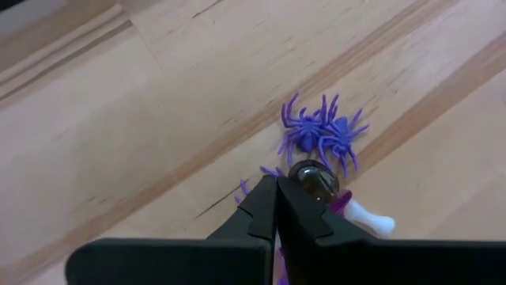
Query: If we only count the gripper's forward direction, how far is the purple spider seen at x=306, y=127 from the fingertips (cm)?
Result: 1.4 cm
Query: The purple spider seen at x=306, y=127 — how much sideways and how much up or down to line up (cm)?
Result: Right: 1.3 cm; up: 2.4 cm
